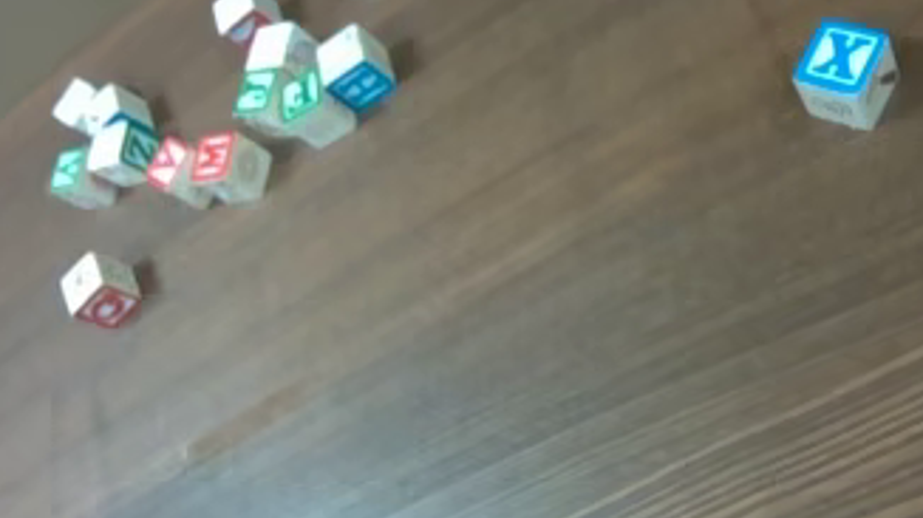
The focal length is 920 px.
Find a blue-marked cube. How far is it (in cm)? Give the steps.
Location: (850, 58)
Endpoints: (831, 121), (862, 27)
Span in pixels = sqrt((862 - 831)**2 + (121 - 27)**2) = 99 px
Physical span ~ 3.9 cm
Depth = focal length * physical span / span in pixels = 920 * 3.9 / 99 = 36.2 cm
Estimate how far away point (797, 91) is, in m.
0.404
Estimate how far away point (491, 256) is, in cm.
45.0
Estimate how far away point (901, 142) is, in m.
0.374
